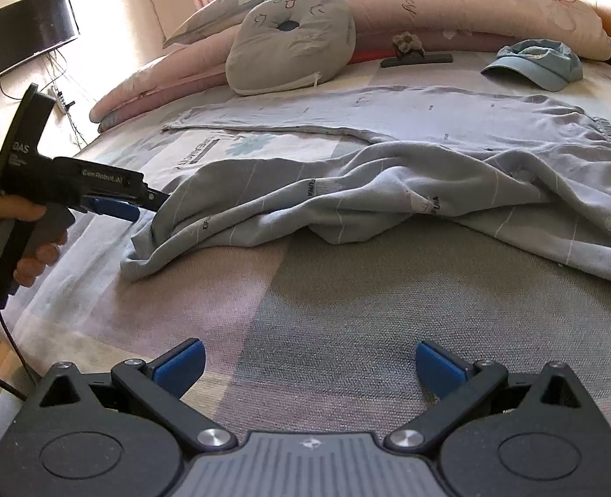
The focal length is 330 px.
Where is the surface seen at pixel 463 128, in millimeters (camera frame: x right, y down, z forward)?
(165, -128, 300)

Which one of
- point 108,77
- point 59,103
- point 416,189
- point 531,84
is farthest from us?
point 108,77

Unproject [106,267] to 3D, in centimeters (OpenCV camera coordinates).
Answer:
(-20.2, 1.6, 28.9)

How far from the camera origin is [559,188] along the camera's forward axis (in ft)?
0.553

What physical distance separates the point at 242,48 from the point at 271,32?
0.260 feet

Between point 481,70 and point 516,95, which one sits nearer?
point 516,95

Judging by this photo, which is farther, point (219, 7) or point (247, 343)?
point (219, 7)

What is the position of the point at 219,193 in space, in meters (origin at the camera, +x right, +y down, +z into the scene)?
(-0.072, -0.046, 0.263)

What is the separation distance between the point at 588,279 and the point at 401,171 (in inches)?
5.76

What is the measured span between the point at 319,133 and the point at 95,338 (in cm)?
32.7

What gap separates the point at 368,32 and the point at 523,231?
28.36 inches

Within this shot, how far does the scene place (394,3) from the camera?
610 millimetres

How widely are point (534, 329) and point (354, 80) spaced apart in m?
0.555

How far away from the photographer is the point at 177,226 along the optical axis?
266 mm

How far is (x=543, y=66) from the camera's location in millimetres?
385

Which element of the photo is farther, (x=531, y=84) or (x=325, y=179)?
(x=531, y=84)

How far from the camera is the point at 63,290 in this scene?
28.9 cm

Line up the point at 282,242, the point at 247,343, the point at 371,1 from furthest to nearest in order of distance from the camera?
the point at 371,1
the point at 282,242
the point at 247,343

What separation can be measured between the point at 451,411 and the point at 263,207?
20.2 cm

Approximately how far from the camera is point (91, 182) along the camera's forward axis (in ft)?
0.642

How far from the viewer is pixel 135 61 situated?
1.871 meters

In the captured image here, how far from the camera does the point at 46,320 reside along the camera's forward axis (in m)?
0.262

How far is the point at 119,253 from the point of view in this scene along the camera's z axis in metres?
0.301
